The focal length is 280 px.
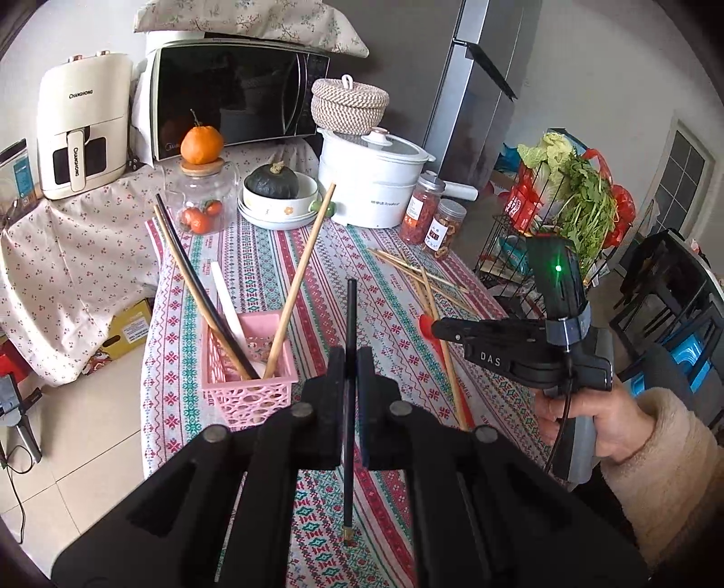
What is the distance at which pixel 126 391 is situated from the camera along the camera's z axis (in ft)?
1.563

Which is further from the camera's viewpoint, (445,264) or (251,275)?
(445,264)

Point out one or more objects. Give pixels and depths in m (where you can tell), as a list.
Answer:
- worktop (368, 257): 0.520 m
- black chopstick (350, 316)

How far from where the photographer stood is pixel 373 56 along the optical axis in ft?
2.120

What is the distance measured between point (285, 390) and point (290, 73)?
677 millimetres

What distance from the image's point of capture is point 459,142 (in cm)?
71.0

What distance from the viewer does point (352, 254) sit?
1.692 feet

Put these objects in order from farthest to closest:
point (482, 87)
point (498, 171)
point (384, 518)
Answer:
point (498, 171), point (482, 87), point (384, 518)

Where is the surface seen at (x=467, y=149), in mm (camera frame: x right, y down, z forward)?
(396, -455, 800)

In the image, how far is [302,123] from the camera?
2.141 feet

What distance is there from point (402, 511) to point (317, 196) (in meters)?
0.528

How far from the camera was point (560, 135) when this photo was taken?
14.74 inches

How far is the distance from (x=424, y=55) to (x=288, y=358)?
817 millimetres

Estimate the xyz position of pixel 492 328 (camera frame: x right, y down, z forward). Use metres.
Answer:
(0.143, 0.043, 0.249)

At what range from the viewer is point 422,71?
589mm

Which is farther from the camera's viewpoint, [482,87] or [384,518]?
[482,87]

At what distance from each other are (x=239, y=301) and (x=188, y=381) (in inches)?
5.53

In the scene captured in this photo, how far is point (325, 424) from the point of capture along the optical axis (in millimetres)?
75
